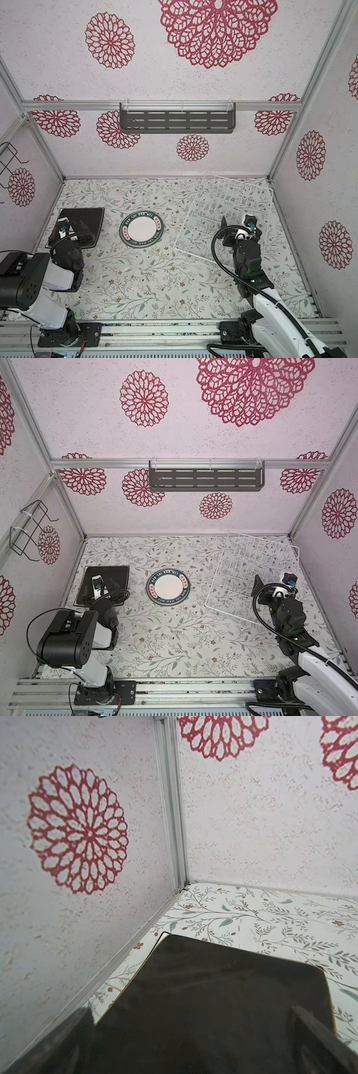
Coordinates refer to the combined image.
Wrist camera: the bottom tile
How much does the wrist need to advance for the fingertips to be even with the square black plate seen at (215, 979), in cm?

11.1

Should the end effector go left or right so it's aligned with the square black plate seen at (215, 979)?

right

